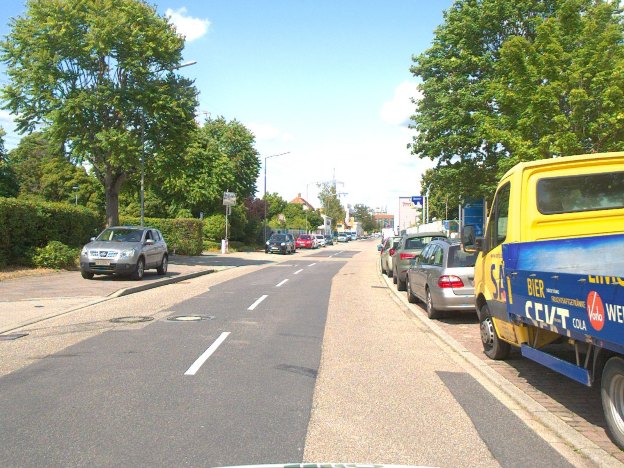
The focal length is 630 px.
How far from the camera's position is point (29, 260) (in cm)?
2235

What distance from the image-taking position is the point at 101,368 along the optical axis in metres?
7.27

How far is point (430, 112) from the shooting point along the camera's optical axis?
2793cm

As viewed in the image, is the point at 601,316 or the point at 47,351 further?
the point at 47,351

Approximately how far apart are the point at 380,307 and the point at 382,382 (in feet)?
23.7

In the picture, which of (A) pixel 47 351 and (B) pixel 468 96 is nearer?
(A) pixel 47 351

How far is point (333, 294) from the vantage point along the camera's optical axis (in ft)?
55.1

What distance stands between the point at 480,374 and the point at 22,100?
25.8 m

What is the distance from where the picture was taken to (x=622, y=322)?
4.38 m

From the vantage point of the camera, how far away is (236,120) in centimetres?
5619

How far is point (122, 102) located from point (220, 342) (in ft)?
66.7

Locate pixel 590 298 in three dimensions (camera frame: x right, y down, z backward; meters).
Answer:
(2.11, 0.47, -4.83)

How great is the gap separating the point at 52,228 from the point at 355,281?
12.0 metres

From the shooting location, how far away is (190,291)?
1738 cm

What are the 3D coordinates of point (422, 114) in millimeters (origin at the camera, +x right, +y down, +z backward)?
(4875, -5023, -27788)

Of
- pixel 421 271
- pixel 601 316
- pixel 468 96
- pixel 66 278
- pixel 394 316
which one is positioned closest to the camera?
pixel 601 316

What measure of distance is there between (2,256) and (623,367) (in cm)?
2015

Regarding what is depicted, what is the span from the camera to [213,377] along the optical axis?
22.3ft

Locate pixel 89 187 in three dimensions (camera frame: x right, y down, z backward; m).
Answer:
(-17.82, -3.55, -49.97)

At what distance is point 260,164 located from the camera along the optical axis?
186 feet

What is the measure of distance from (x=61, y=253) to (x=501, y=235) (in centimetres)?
1825

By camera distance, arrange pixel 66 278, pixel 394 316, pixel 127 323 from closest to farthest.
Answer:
pixel 127 323 < pixel 394 316 < pixel 66 278

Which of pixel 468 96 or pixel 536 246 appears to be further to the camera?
pixel 468 96
